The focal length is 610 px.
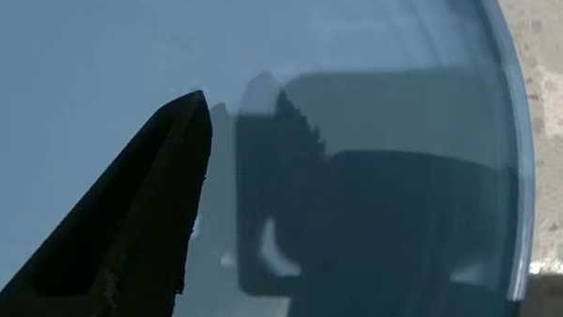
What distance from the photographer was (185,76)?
161 mm

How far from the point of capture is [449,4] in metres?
0.138

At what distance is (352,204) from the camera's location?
0.473ft

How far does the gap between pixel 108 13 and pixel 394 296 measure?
105mm

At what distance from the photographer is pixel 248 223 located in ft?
0.504

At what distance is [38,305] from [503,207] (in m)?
0.094

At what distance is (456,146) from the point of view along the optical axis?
0.448 feet

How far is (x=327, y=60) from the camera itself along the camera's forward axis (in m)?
0.151

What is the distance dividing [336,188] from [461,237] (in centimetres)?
3.2

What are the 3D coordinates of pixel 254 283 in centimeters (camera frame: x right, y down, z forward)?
(-0.6, 3.0, 15.1)

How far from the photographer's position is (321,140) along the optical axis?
0.150 metres

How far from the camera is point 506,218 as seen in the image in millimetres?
129

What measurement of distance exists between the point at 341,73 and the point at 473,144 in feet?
0.122

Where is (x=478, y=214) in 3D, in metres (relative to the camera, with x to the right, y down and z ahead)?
(0.044, 0.013, 0.132)
